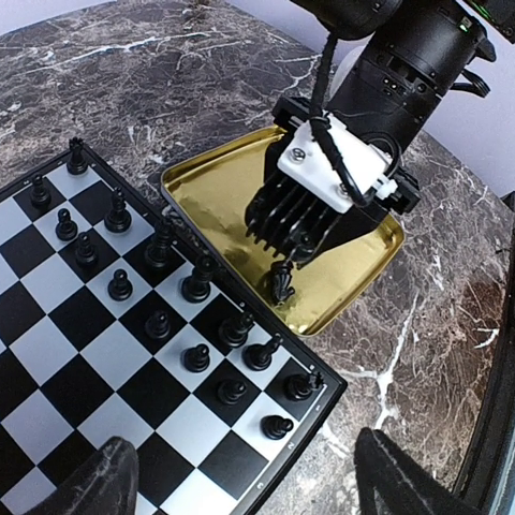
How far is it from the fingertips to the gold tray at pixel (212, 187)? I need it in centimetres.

The gap is 24.8 centimetres.

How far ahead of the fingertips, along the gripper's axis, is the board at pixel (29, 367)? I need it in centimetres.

Still 7.9 centimetres.

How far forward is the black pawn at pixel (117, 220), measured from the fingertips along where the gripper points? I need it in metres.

I'd say 0.168 metres.

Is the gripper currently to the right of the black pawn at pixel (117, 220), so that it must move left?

Yes.

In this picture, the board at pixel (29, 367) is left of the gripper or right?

For the board at pixel (29, 367), it's left.

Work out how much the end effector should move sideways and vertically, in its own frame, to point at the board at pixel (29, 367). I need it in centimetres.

It's 12.4 centimetres to the left and 4.5 centimetres down in the gripper's frame.

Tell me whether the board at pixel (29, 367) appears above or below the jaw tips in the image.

The board at pixel (29, 367) appears above the jaw tips in the image.

